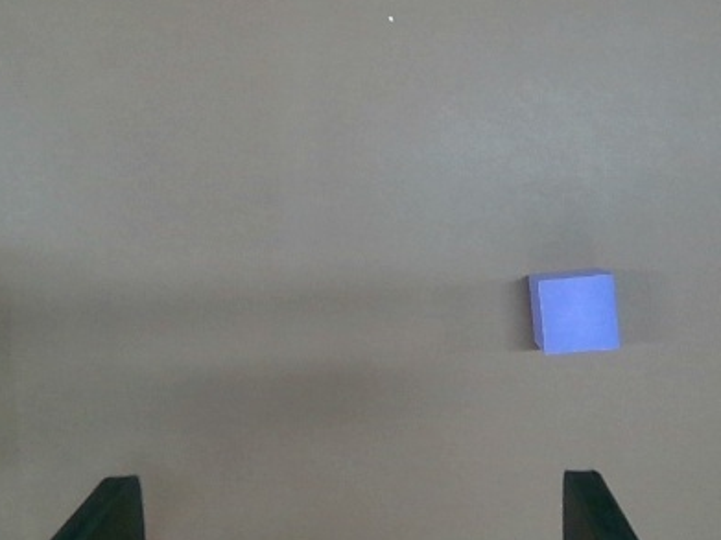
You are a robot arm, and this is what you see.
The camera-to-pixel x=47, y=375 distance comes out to 66.8 cm.
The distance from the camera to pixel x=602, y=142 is 59.8 cm.
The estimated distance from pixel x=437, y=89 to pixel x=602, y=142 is 14.9 cm.
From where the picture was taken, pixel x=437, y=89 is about 60.7 cm away.
